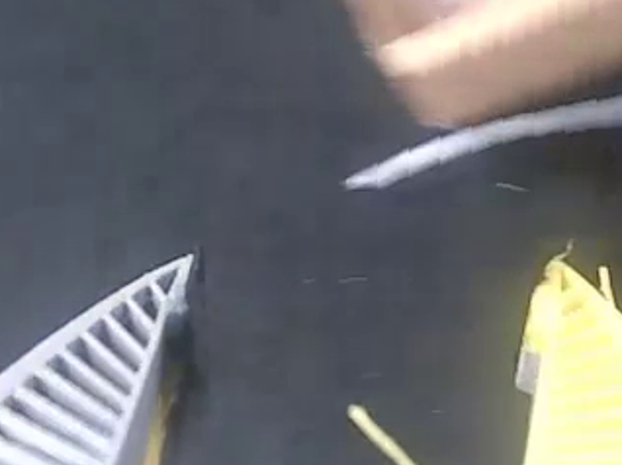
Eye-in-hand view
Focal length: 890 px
| distance camera to the point at (476, 415) | 23.1 centimetres |
| sensor-to-point at (247, 407) distance | 25.3 centimetres |
| range the point at (102, 362) to the point at (231, 225) | 16.1 centimetres |
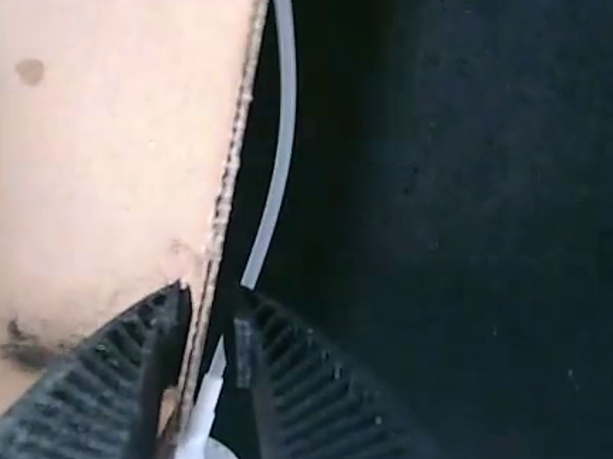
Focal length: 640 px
| distance camera to the point at (501, 297) | 15.7 centimetres |
| sensor-to-point at (589, 347) distance | 15.8 centimetres |
| range the point at (478, 60) to the point at (148, 144) | 8.2 centimetres |
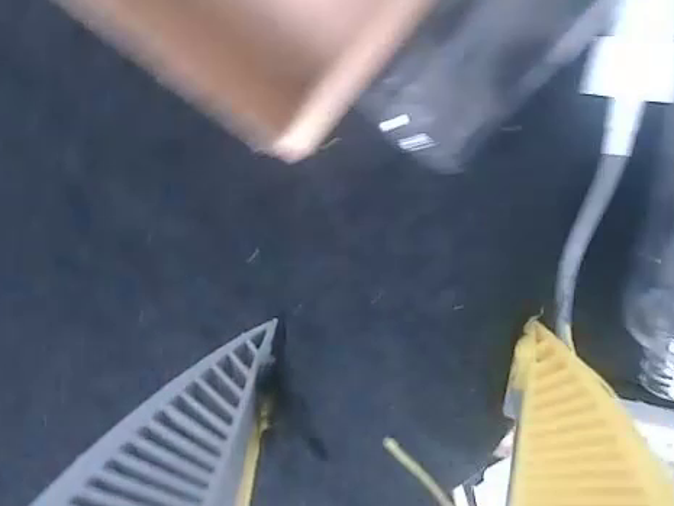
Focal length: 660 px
| distance camera to the point at (597, 257) | 22.8 centimetres |
| sensor-to-point at (380, 184) distance | 22.8 centimetres |
| range the point at (597, 257) to the point at (380, 184) | 8.0 centimetres |
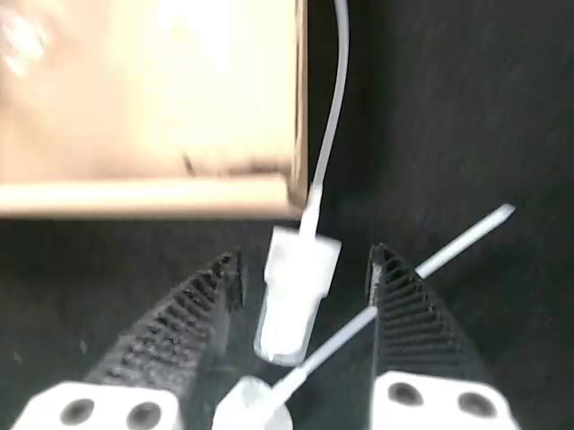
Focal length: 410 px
| distance camera to the point at (369, 58) | 15.0 centimetres |
| sensor-to-point at (312, 81) distance | 15.3 centimetres |
| range the point at (508, 60) to the point at (481, 49) | 1.0 centimetres |
